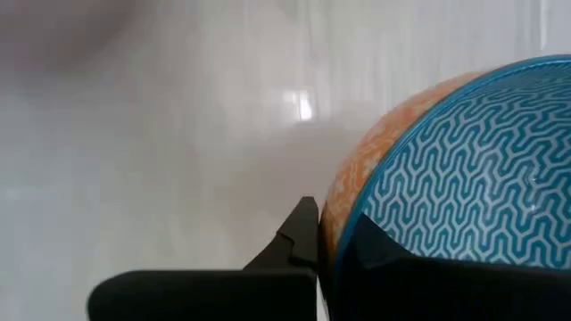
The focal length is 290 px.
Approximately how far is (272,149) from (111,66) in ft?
0.29

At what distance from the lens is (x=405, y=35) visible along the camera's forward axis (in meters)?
0.17

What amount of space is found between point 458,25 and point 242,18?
135mm

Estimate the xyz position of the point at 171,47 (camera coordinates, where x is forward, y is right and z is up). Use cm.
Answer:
(14.6, -5.8, 5.8)

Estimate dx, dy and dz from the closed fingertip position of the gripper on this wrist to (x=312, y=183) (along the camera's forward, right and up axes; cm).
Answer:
(5.5, 0.5, 0.6)

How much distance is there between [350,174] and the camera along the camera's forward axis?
86mm

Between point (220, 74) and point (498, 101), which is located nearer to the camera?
point (498, 101)

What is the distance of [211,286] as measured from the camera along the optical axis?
0.112ft

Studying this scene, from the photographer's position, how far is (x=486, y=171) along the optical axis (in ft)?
0.39

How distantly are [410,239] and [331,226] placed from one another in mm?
54

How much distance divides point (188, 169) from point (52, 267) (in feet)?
0.26

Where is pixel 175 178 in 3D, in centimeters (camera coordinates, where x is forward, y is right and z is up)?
(14.8, -5.7, -0.9)

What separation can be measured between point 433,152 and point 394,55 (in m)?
0.09

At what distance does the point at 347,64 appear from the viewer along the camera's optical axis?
0.17 m

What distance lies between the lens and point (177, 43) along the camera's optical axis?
0.15 meters

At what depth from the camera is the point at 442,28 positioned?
17.9cm

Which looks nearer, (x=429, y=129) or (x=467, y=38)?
(x=429, y=129)

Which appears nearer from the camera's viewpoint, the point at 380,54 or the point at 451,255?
the point at 451,255

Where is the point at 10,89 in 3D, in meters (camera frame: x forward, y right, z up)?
(0.132, -0.127, 0.033)

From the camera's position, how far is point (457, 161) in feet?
0.38

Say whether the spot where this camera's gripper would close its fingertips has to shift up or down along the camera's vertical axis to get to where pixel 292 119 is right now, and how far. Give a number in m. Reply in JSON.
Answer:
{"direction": "up", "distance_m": 0.042}

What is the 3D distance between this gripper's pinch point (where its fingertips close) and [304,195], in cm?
5.5

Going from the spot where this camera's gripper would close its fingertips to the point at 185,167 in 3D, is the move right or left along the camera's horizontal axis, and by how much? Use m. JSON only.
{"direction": "left", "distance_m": 0.063}

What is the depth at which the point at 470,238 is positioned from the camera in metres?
0.12
